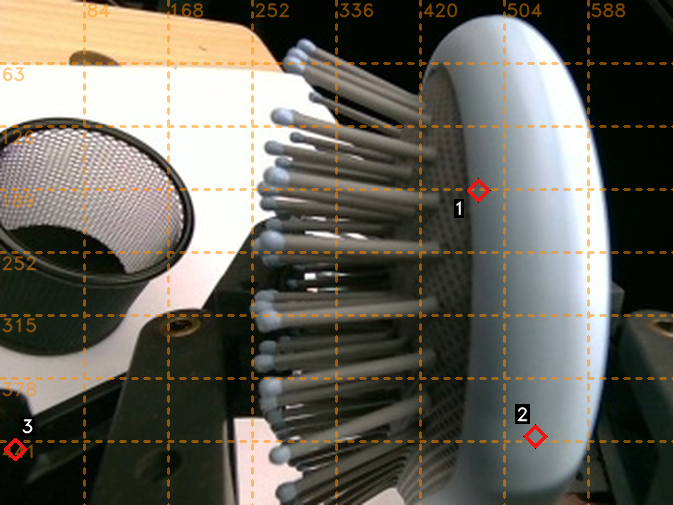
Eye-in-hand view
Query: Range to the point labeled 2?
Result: 0.058 m
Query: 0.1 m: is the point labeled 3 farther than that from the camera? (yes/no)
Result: no
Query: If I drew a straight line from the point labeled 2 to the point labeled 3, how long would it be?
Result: 0.068 m
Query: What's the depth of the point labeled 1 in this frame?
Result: 0.062 m
